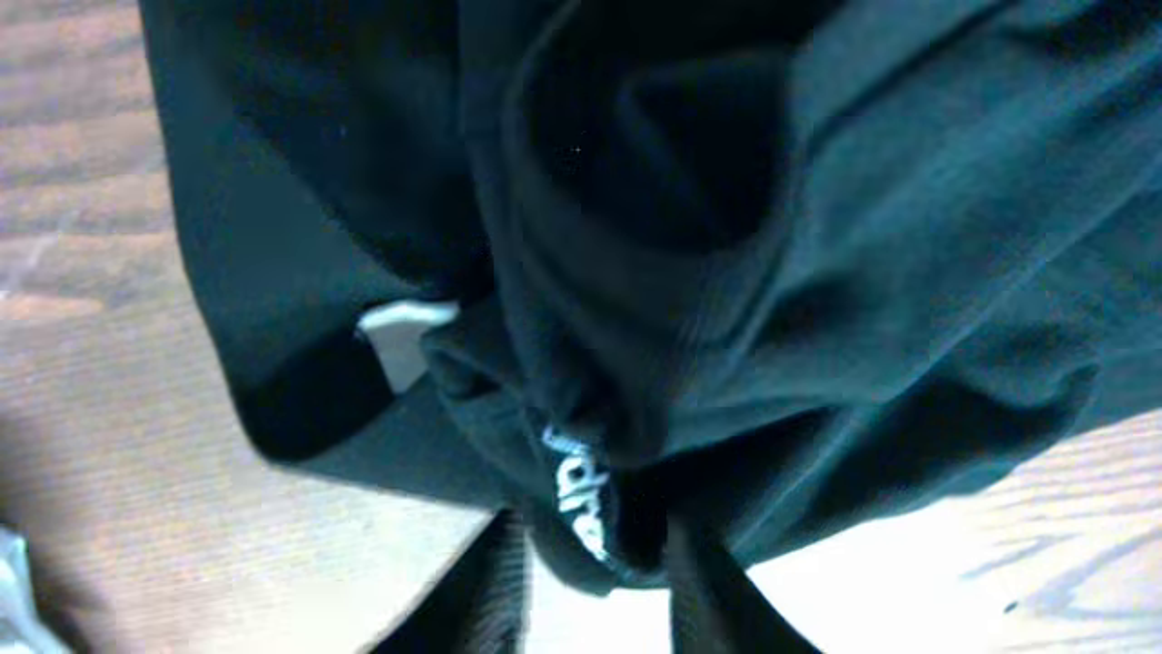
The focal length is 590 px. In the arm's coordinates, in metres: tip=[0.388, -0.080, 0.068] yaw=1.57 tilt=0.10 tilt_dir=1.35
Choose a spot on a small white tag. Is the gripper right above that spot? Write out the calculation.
Small white tag: pixel (403, 318)
Going straight down, the gripper lands at: (555, 321)
Offset right in the picture ≈ -0.039 m
Offset up in the picture ≈ 0.006 m
Picture right, in the arm's axes = (cos(yaw), sin(yaw)) = (cos(1.57), sin(1.57)) = (0.001, 1.000)
Picture up, in the arm's axes = (-sin(yaw), cos(yaw)) = (-1.000, 0.001)
Move = offset right × picture right + offset up × picture up = -0.039 × (0.001, 1.000) + 0.006 × (-1.000, 0.001) = (-0.006, -0.039) m
Target = tip + move = (0.388, -0.080) + (-0.006, -0.039) = (0.382, -0.119) m
Length of the move = √((-0.006)² + (-0.039)²) = 0.039 m
Lined up (within 0.02 m)? 0.039 ≥ 0.02, so no
